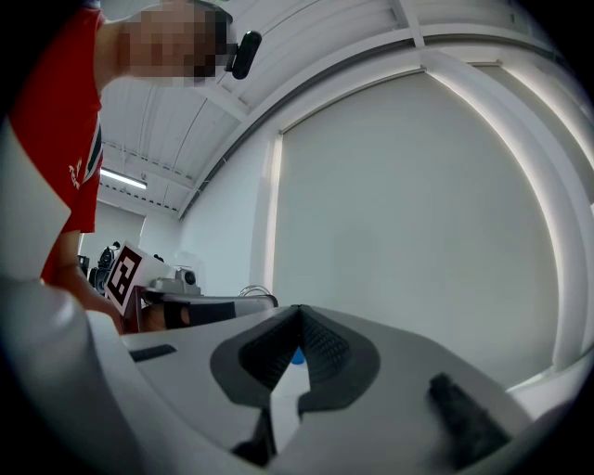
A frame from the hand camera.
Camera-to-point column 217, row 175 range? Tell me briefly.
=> Maybe 1.90 metres.
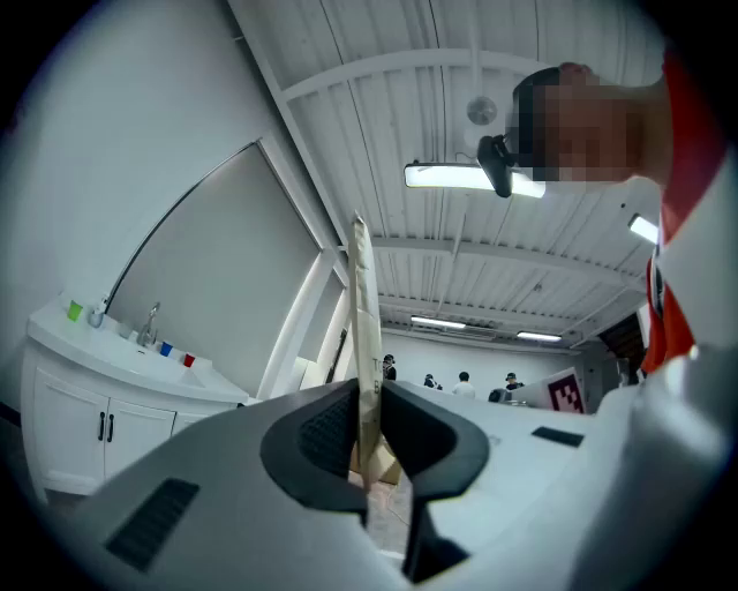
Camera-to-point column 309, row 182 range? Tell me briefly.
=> Maybe 1.70 metres.
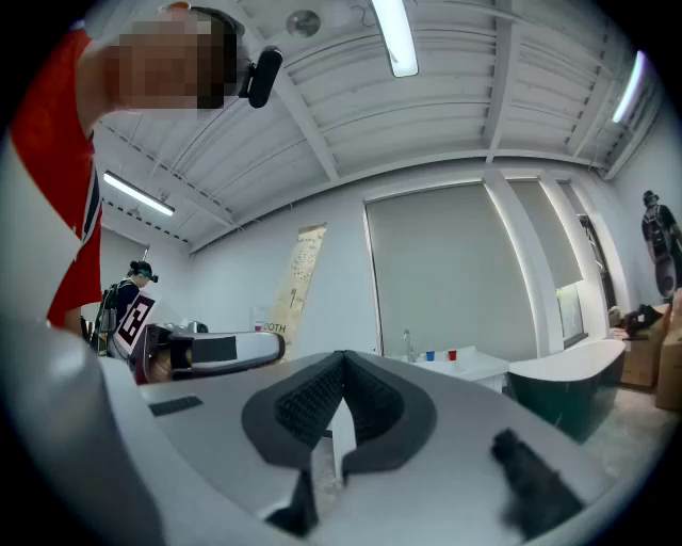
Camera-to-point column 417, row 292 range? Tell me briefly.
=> Maybe 1.46 metres.
